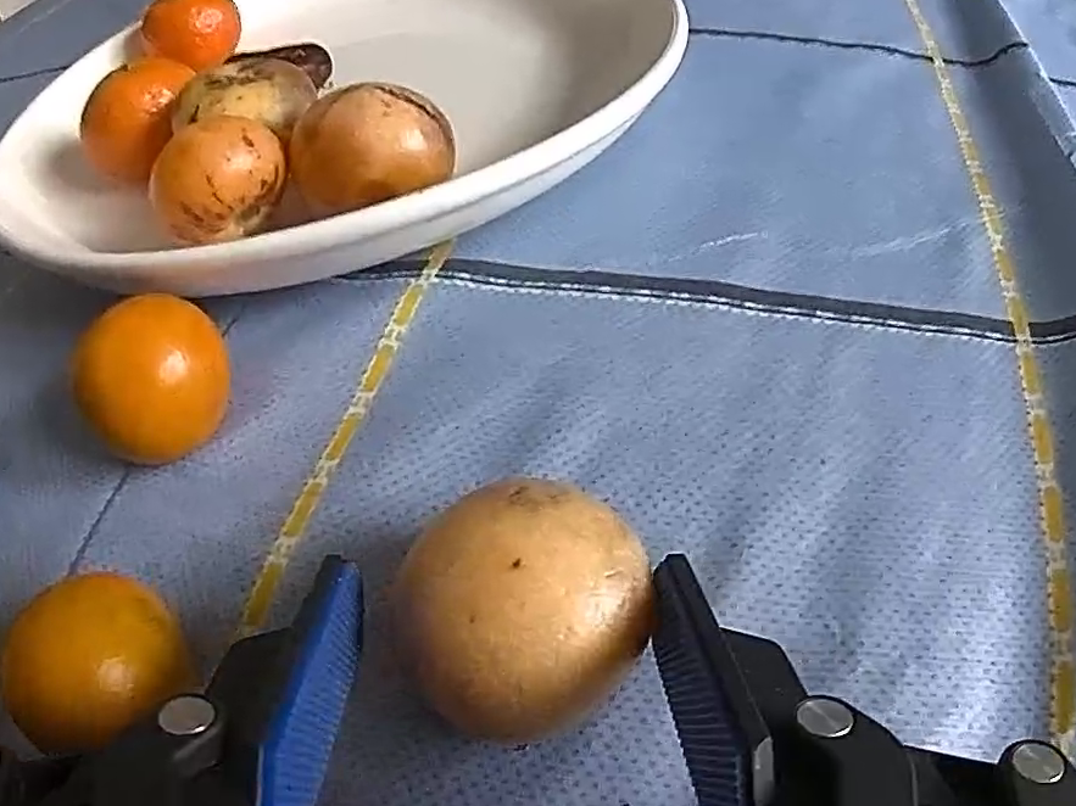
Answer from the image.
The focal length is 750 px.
Question: Give your best guess for how wide the tan fruit is. Answer in centimetres. Leave out the unit.
Answer: 4.3

Question: Which of the blue checked tablecloth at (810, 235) and the tan fruit is at the greater distance from the camera?
Answer: blue checked tablecloth

